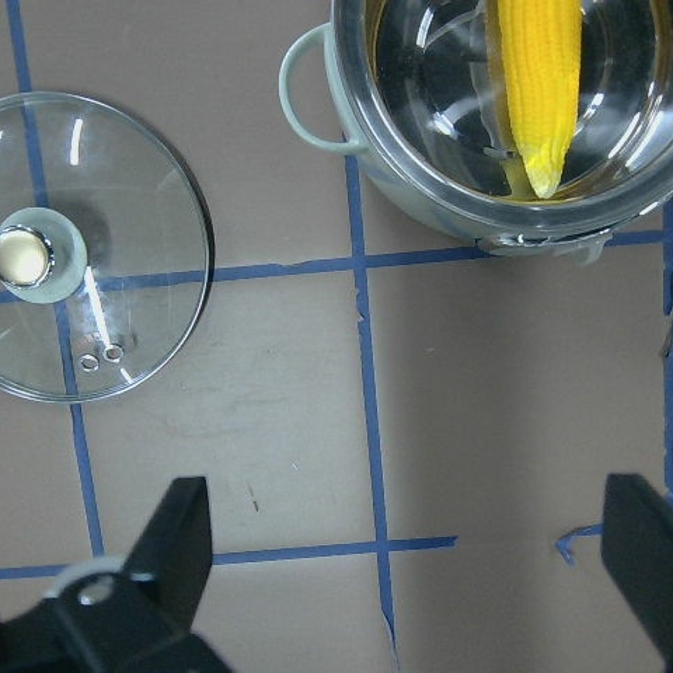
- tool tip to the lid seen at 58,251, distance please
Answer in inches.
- about 15.4in
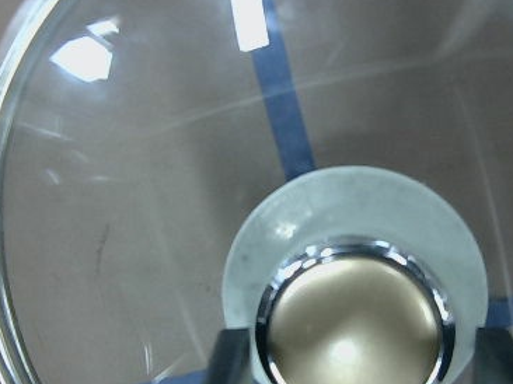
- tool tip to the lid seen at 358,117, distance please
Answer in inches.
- about 3.0in
